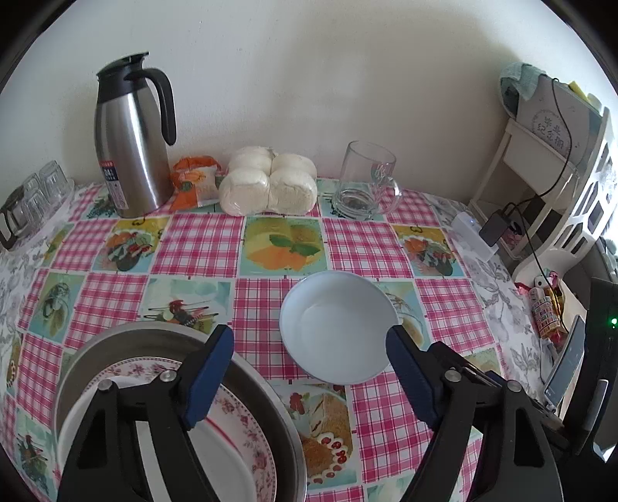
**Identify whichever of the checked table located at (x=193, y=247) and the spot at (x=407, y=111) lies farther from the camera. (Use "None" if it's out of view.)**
the spot at (x=407, y=111)

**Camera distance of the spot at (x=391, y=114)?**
398 mm

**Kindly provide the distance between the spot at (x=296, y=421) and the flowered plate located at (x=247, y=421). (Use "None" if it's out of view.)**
64 mm

